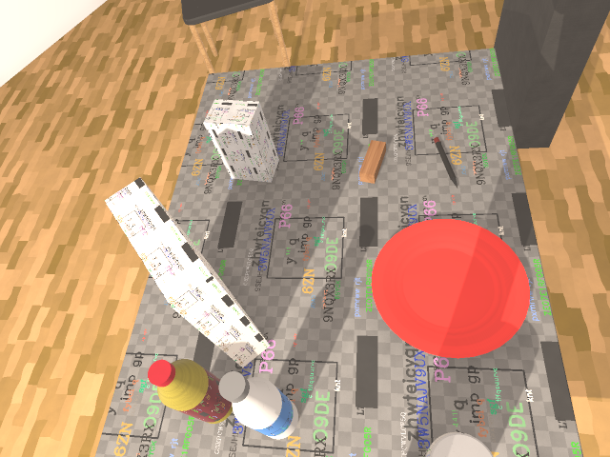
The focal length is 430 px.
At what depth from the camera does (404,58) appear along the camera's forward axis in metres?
1.041

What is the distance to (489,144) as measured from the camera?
34.06 inches

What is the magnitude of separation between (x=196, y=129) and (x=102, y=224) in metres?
1.214

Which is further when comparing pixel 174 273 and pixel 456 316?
pixel 456 316

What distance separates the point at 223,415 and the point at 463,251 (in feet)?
1.566

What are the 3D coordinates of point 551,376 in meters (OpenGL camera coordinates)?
(0.358, -0.216, -0.629)

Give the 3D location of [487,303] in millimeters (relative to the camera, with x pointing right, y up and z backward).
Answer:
(294, -120, -697)

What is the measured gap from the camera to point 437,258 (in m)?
0.752

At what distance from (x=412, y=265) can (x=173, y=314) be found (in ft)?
1.433

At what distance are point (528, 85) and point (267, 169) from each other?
118.6 centimetres

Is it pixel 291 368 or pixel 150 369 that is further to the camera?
pixel 291 368

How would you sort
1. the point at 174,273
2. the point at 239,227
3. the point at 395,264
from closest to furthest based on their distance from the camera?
the point at 174,273
the point at 395,264
the point at 239,227

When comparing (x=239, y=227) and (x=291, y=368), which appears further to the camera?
(x=239, y=227)

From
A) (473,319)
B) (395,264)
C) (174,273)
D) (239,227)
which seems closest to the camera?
(174,273)

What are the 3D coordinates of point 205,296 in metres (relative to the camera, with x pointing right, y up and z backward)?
(-0.118, -0.081, -0.513)

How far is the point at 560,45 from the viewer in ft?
4.614

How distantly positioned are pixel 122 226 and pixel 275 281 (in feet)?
1.016

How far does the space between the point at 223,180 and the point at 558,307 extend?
48.01 inches

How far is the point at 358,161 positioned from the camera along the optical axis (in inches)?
35.43

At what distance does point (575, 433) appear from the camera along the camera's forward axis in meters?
0.588

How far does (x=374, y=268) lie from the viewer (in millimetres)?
747

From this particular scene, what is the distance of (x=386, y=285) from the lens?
734mm

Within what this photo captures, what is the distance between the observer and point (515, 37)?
1.716m
